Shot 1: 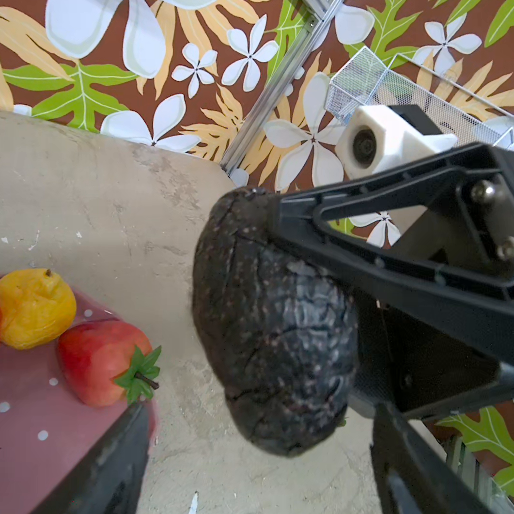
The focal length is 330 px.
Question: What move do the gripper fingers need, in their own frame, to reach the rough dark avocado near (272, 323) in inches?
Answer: 0.1 inches to the right; 1.2 inches up; 0.2 inches forward

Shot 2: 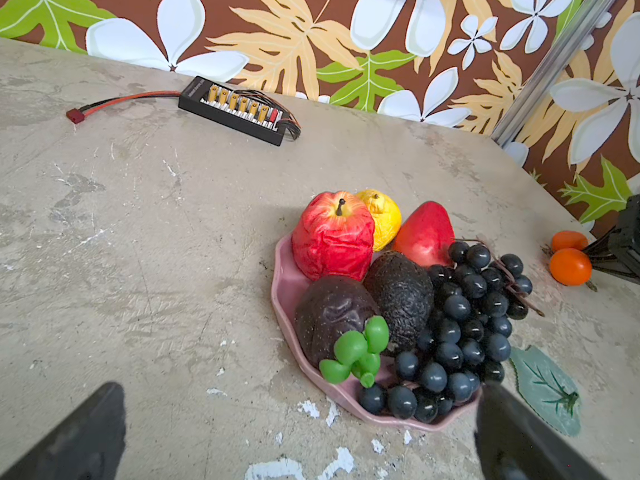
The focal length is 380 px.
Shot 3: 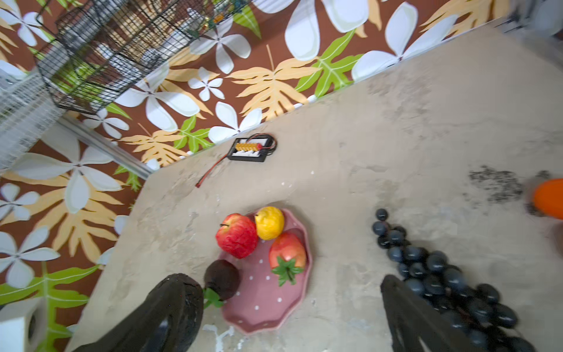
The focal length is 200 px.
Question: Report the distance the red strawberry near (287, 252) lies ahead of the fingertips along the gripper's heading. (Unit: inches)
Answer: Approx. 6.0 inches

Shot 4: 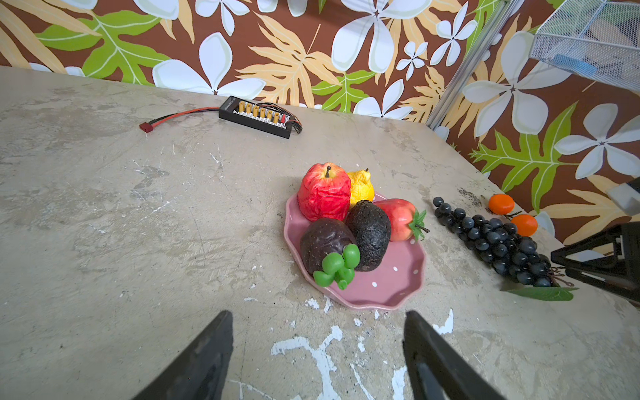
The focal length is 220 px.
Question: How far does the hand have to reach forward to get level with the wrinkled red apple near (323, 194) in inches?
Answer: Approx. 6.8 inches

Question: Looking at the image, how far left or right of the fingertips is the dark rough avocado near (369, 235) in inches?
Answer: 2.2 inches to the right

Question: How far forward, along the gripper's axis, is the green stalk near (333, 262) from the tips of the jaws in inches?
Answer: Approx. 3.8 inches

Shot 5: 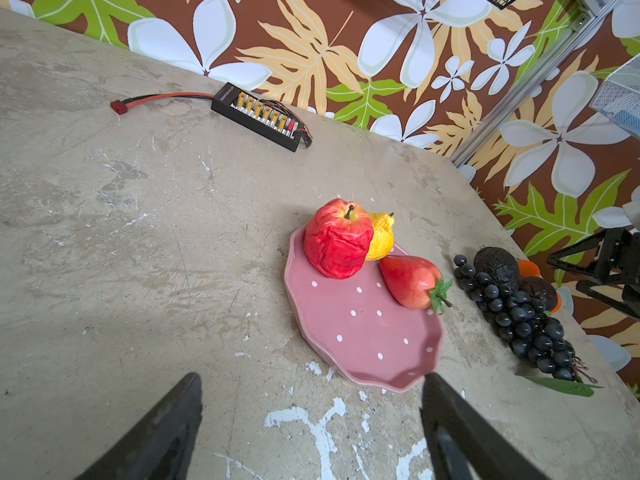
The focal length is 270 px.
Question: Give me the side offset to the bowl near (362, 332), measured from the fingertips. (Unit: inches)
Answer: 2.0 inches to the right

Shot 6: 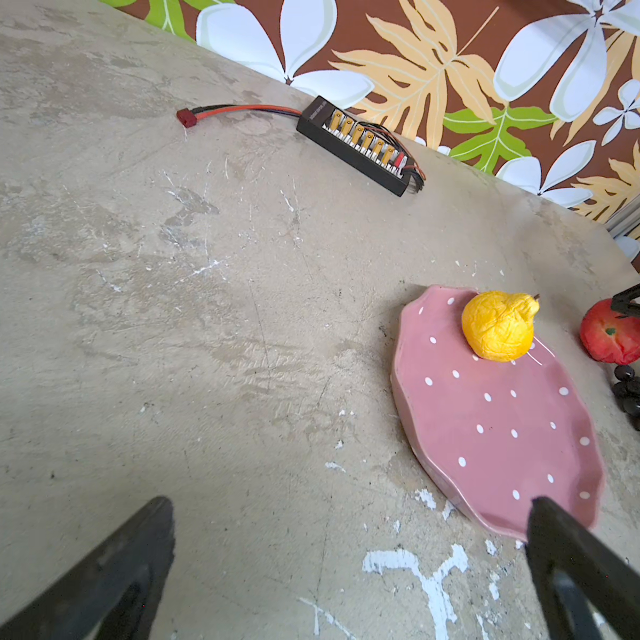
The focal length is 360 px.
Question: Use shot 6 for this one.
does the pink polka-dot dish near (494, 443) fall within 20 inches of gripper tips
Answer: Yes

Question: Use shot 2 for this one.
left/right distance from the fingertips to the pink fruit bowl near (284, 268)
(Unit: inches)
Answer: 0.5 inches to the left

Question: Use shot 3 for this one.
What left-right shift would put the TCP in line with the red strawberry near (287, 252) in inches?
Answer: 0.4 inches to the right

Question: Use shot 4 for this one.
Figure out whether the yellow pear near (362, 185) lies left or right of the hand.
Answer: Right

